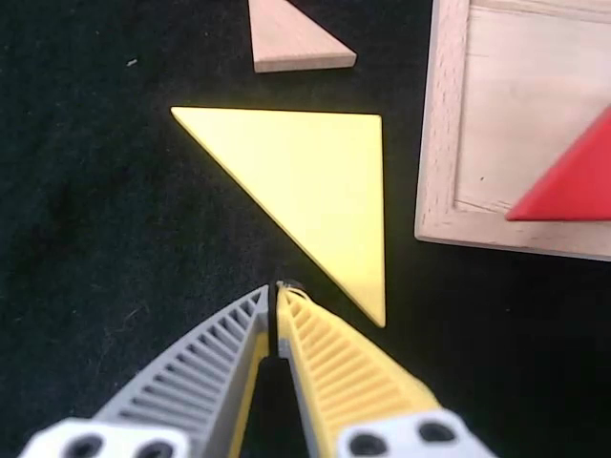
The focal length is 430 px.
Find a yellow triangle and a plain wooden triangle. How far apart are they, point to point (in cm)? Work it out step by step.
Yellow triangle: pixel (305, 181), depth ~ 14.2 cm
Plain wooden triangle: pixel (291, 43), depth ~ 14.7 cm
Gap across the image ~ 4.8 cm
Depth gap = 14.7 - 14.2 = 0.5 cm
Total distance = sqrt(gap across the image**2 + depth gap**2) = sqrt(4.8**2 + 0.5**2) = 4.8 cm
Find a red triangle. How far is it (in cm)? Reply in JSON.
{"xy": [573, 181], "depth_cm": 13.5}
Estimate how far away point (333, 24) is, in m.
0.149
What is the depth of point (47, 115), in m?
0.144
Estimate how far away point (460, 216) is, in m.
0.139
